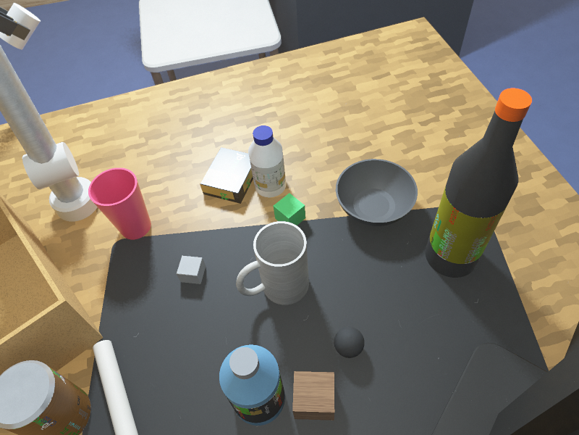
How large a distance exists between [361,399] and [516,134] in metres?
0.36

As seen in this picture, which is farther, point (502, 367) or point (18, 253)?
point (18, 253)

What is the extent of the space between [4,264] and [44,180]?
157 millimetres

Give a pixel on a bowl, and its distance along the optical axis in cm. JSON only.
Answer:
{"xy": [376, 192], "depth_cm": 79.2}

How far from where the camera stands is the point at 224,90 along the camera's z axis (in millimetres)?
968

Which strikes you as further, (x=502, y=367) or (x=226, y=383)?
(x=502, y=367)

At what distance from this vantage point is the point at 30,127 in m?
0.68

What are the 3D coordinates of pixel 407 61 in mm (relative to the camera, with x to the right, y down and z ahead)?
(240, -317, 985)

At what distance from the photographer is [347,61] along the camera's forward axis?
3.269ft

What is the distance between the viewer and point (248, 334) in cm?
66.9

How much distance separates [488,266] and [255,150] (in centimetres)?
38.5

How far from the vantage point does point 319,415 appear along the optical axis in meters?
0.58

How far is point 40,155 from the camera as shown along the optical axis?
0.70 meters

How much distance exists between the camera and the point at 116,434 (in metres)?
0.58

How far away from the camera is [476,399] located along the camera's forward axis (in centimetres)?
59.2

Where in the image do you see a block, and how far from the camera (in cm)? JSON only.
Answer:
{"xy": [191, 270], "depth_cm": 70.3}

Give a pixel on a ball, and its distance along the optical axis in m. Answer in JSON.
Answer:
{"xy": [349, 342], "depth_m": 0.614}

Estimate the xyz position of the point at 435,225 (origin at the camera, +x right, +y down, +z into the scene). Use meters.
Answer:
(0.199, 0.011, 0.657)

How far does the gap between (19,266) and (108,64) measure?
1.74 meters

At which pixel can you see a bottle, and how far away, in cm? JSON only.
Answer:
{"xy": [478, 191], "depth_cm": 54.6}

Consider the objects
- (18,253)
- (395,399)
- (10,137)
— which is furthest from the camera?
(10,137)
